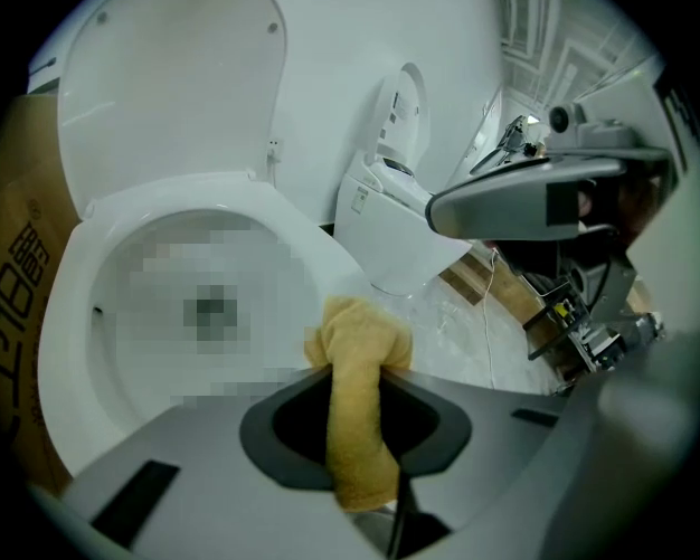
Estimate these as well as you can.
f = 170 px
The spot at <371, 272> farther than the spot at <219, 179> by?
60.3 centimetres.
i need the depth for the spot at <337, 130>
57.4 centimetres.
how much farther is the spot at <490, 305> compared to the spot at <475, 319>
20.1 centimetres.
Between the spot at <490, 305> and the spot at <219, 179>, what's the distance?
173.5 centimetres.
